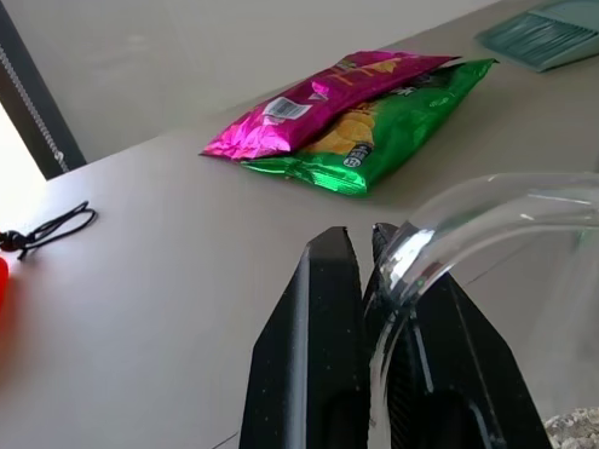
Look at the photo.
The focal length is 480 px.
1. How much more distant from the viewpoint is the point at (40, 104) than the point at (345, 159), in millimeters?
291 millimeters
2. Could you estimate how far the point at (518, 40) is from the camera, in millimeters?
474 millimeters
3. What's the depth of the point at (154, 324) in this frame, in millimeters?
267 millimeters
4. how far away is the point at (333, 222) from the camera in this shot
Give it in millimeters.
308 millimeters
